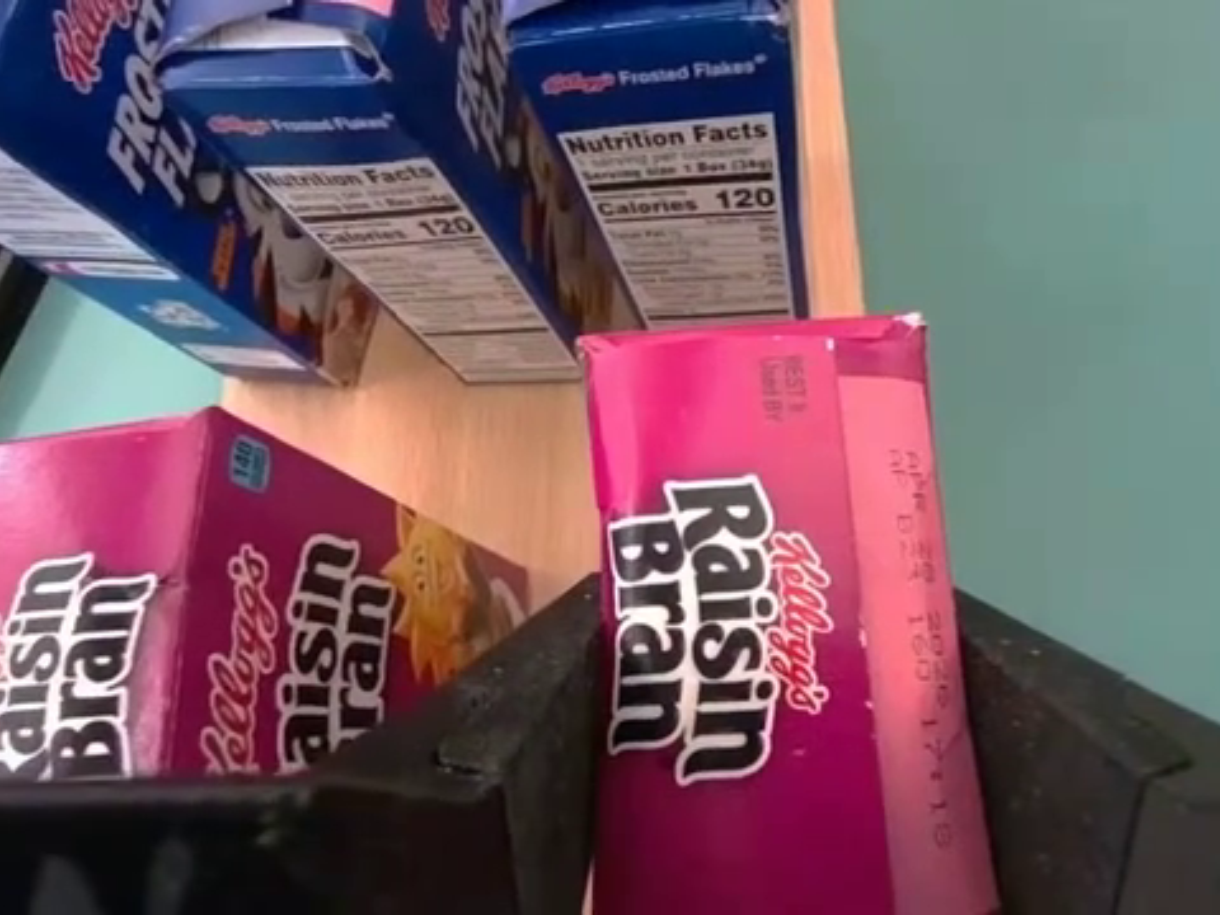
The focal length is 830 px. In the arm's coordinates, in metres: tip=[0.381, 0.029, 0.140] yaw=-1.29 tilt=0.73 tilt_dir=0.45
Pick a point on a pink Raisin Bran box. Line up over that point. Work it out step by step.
Pink Raisin Bran box: pixel (773, 634)
Going straight down, the gripper lands at: (764, 610)
Error right in the image ≈ 0.003 m
Error up in the image ≈ -0.007 m
Image right, in the arm's axes = (cos(yaw), sin(yaw)) = (cos(-1.29), sin(-1.29)) = (0.277, -0.961)
Image up, in the arm's axes = (-sin(yaw), cos(yaw)) = (0.961, 0.277)
Move = error right · image right + error up · image up = 0.003 · (0.277, -0.961) + (-0.007) · (0.961, 0.277) = (-0.006, -0.005) m
Goal = tip + move = (0.381, 0.029) + (-0.006, -0.005) = (0.375, 0.024) m
Distance to move = √((-0.006)² + (-0.005)²) = 0.008 m
Lined up already (within 0.02 m)? 0.008 < 0.02, so yes
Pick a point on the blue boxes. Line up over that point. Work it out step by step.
Blue boxes: pixel (659, 176)
Going straight down, the gripper lands at: (764, 610)
Error right in the image ≈ -0.016 m
Error up in the image ≈ 0.079 m
Image right, in the arm's axes = (cos(yaw), sin(yaw)) = (cos(-1.29), sin(-1.29)) = (0.277, -0.961)
Image up, in the arm's axes = (-sin(yaw), cos(yaw)) = (0.961, 0.277)
Move = error right · image right + error up · image up = -0.016 · (0.277, -0.961) + 0.079 · (0.961, 0.277) = (0.071, 0.037) m
Goal = tip + move = (0.381, 0.029) + (0.071, 0.037) = (0.452, 0.066) m
Distance to move = √(0.071² + 0.037²) = 0.080 m
Lined up already (within 0.02 m)? 0.080 ≥ 0.02, so no
